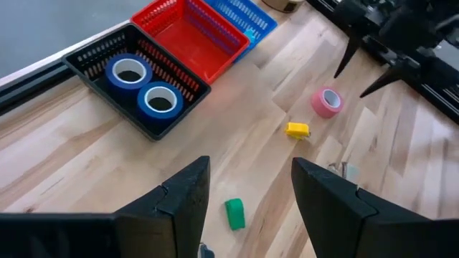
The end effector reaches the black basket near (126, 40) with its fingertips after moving 166 mm left, 65 mm up and 269 mm forward.
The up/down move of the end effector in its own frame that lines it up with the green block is 139 mm down.
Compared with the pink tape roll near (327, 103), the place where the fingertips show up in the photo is lower.
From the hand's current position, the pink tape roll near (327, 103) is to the right.
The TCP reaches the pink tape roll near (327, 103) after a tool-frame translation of 175 mm right, 47 mm down and 345 mm forward.
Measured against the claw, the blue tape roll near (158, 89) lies left.
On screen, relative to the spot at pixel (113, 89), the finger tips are lower.
